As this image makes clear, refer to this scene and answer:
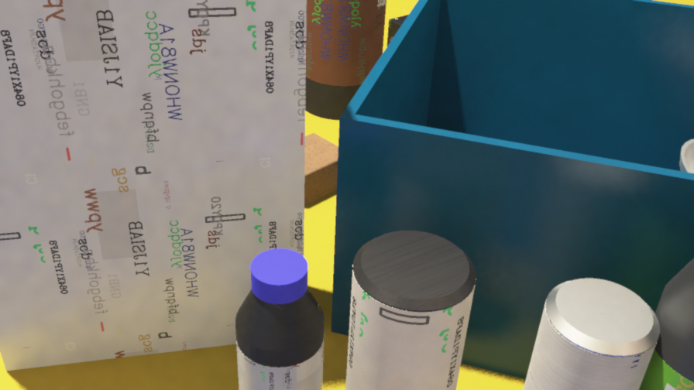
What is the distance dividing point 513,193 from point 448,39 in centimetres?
30.7

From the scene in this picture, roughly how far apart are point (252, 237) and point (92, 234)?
0.094 metres

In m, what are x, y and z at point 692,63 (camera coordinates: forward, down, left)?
(0.635, -0.114, -0.299)

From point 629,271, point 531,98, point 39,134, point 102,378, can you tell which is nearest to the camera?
point 39,134

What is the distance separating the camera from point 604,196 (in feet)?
1.317

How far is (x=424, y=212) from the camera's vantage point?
442 millimetres

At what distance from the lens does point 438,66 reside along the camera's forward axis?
0.704 meters

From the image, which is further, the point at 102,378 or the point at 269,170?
the point at 102,378

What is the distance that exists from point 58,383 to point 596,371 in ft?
1.080

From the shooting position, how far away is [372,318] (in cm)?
38.1

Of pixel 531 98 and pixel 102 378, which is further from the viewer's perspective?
pixel 531 98

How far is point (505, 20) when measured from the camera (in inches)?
26.08

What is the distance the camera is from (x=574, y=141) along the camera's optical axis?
705mm

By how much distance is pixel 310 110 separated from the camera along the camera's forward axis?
0.789 m

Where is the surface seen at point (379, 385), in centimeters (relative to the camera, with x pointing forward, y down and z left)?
(40.3, 10.5, -1.8)

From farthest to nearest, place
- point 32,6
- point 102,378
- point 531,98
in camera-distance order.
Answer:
point 531,98, point 102,378, point 32,6

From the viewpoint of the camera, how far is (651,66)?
646mm

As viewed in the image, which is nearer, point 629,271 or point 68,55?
point 68,55

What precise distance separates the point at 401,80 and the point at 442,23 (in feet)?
0.501

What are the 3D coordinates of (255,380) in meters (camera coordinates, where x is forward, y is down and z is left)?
(0.401, 0.101, 0.050)

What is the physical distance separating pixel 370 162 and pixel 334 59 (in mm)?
333

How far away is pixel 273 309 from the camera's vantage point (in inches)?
15.03

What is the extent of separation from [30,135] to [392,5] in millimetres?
782
